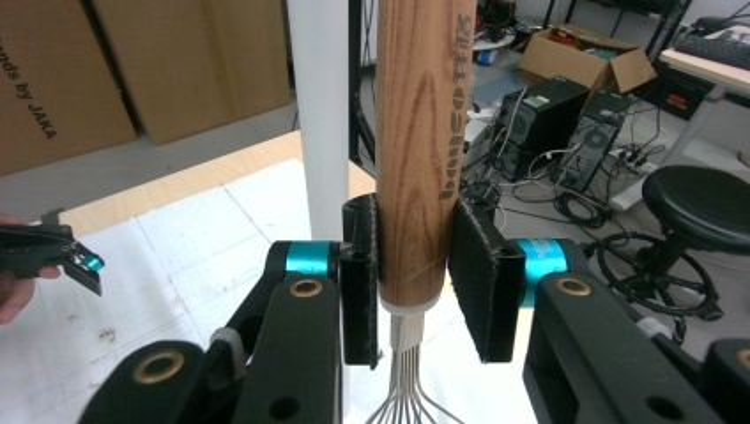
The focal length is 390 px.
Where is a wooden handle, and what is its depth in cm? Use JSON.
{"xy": [425, 30], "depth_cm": 8.0}
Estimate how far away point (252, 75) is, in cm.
187.4
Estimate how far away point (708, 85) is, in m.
2.373
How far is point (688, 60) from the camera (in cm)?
122.9
